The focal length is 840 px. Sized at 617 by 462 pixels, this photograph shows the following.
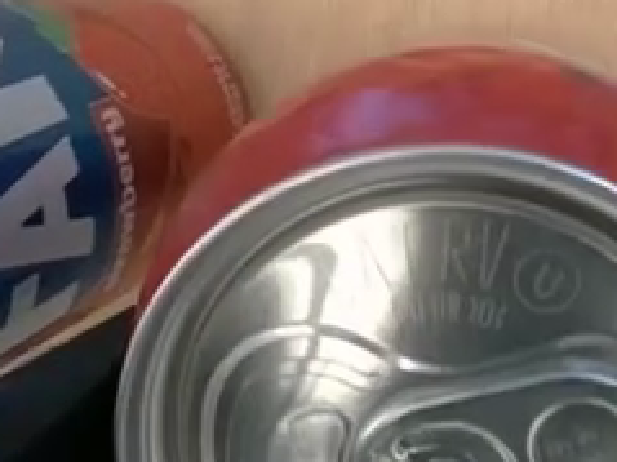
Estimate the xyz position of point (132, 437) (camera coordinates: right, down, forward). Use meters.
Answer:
(-0.017, 0.020, 0.082)

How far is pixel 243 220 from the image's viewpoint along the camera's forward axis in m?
0.076

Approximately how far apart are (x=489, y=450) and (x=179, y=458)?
29 millimetres

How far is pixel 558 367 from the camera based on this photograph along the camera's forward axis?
0.240ft

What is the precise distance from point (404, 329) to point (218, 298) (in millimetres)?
17

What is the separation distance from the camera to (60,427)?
0.077 m

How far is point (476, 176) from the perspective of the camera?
0.072 metres

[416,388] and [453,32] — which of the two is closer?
[416,388]

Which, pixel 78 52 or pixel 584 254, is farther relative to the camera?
pixel 78 52

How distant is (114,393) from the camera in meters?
0.087

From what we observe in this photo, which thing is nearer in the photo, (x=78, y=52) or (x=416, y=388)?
(x=416, y=388)

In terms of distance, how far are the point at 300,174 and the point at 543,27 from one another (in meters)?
0.114

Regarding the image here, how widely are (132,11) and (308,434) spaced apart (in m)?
0.117

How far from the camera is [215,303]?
0.259ft

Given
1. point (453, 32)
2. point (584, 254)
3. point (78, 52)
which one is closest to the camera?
point (584, 254)

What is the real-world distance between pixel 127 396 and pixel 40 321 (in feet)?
0.180

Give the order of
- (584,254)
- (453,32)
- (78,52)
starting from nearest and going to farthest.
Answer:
(584,254)
(78,52)
(453,32)

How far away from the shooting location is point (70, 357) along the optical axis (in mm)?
90

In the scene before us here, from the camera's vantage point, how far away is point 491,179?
7.1 centimetres

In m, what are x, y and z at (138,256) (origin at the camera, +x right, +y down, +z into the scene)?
(-0.031, 0.005, 0.154)

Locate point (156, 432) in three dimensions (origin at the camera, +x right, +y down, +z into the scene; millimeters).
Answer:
(-14, 19, 81)

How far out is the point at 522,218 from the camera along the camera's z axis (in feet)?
0.236
